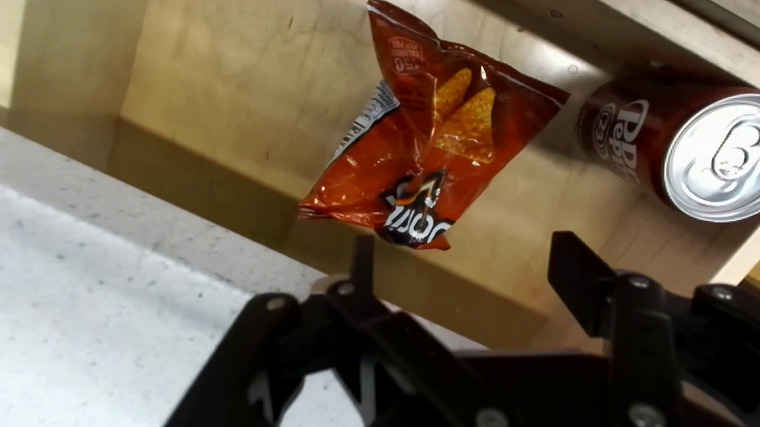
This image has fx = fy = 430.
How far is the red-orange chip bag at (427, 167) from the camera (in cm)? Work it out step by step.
True span ≈ 11.4 cm
Edges: (402, 245), (468, 47)
Span in the image = √((468 - 402)² + (245 - 47)²) = 209 px
Distance = focal length · true span / span in the image = 430 · 11.4 / 209 = 23.5 cm
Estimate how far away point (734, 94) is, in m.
0.171
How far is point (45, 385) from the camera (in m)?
0.182
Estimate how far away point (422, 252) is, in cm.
31.7
